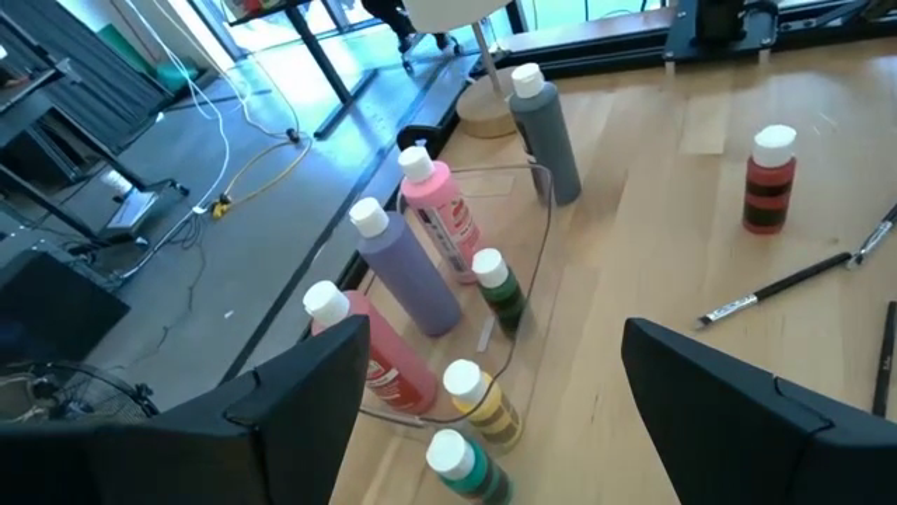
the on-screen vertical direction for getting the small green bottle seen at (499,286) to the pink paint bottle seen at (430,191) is up
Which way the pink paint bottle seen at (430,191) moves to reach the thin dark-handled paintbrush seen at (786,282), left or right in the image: right.
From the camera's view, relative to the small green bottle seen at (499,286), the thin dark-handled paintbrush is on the right.
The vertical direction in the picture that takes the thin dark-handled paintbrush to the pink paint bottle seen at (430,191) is up.
